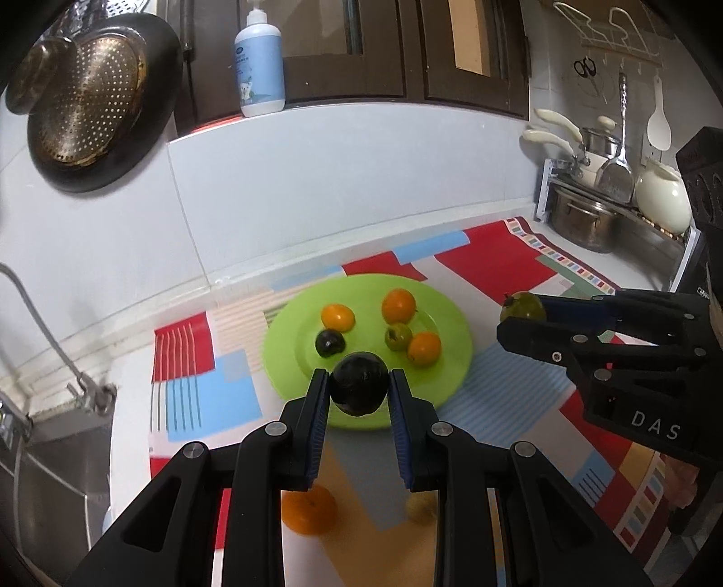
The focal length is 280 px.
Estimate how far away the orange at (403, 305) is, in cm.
29.6
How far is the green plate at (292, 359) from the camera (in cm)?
29.8
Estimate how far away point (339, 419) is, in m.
0.211
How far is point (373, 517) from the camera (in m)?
0.159
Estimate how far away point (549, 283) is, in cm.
36.4
